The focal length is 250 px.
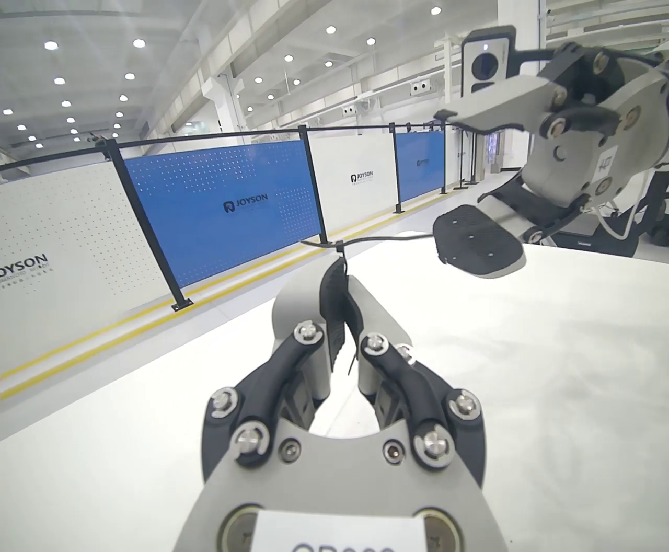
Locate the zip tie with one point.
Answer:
(390,238)

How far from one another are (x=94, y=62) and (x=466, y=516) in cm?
576.5

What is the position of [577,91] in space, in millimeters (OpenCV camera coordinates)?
(110, -86, 104)

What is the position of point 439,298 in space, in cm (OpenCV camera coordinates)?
(16.3, 3.7, 41.1)

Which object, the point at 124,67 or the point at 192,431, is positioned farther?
the point at 124,67

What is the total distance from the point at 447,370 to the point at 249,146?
2.297 m

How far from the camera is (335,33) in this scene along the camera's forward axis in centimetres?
428.3

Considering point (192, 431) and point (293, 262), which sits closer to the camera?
point (192, 431)

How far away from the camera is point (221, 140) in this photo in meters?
2.073

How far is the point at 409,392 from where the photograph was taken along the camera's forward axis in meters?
0.071

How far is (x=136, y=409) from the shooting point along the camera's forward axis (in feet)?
0.946

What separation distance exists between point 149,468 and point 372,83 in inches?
246.83

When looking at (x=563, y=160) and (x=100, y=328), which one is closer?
(x=563, y=160)

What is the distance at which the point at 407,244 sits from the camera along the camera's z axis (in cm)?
65.5

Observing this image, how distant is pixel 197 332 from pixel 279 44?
5.321 meters

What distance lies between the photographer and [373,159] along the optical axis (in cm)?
303.0

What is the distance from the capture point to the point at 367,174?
9.893ft

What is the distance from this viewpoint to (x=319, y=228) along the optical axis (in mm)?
2723
